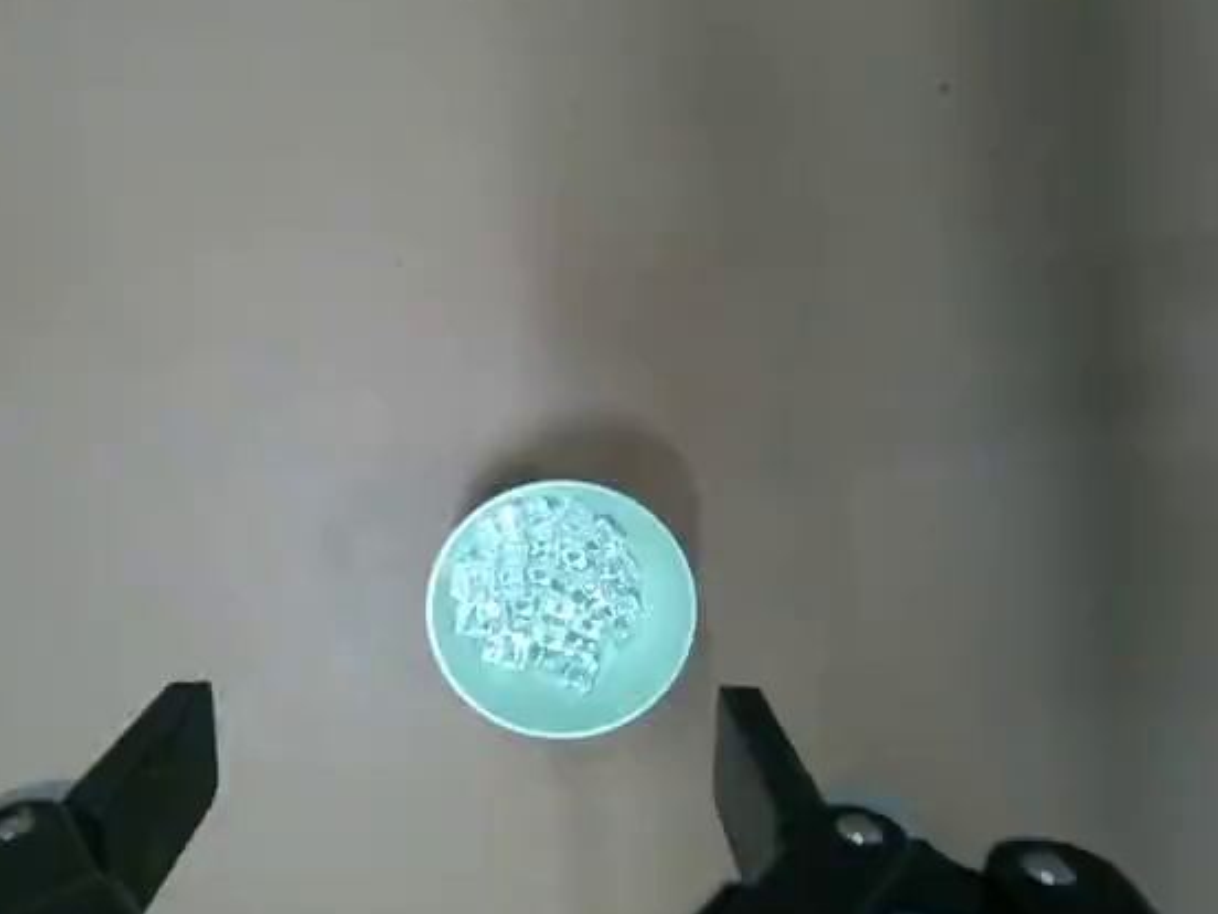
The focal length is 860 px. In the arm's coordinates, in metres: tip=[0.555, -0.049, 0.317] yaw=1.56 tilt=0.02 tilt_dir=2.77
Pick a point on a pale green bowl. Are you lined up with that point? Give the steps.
Pale green bowl: pixel (515, 700)
Spot straight below the gripper: (507, 448)
Gap right in the picture ≈ 0.005 m
Gap up in the picture ≈ -0.130 m
Picture right, in the arm's axes = (cos(yaw), sin(yaw)) = (cos(1.56), sin(1.56)) = (0.011, 1.000)
Picture up, in the arm's axes = (-sin(yaw), cos(yaw)) = (-1.000, 0.011)
Move = gap right × picture right + gap up × picture up = 0.005 × (0.011, 1.000) + (-0.130) × (-1.000, 0.011) = (0.130, 0.004) m
Target = tip + move = (0.555, -0.049) + (0.130, 0.004) = (0.685, -0.045) m
Distance to move = √(0.130² + 0.004²) = 0.130 m
Lined up (within 0.02 m)? 0.130 ≥ 0.02, so no
